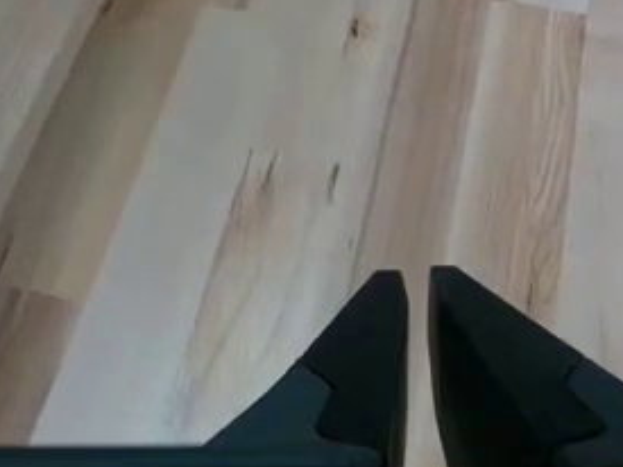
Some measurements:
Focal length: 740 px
**Looking at this photo, what's the depth of point (497,46)? Report lengths in mm.**
318 mm

**Looking at this photo, what's the depth of point (239,1)? Report lengths in mm.**
340 mm

**Looking at this photo, what's the depth of point (515,48)? Report lengths in mm.**
317 mm

**Looking at this photo, what's the depth of point (84,345)? Report lengths in mm.**
282 mm

**Looking at this photo, what's the depth of point (166,311)? Report lengths in mm.**
285 mm

**Looking at this photo, what's the depth of point (64,17)? Report lengths in mm.**
288 mm

**Estimate depth: point (229,137). Report lengths in mm.**
312 mm

**Distance between point (64,17) and point (497,46) please
Report lengths in mm.**
183 mm

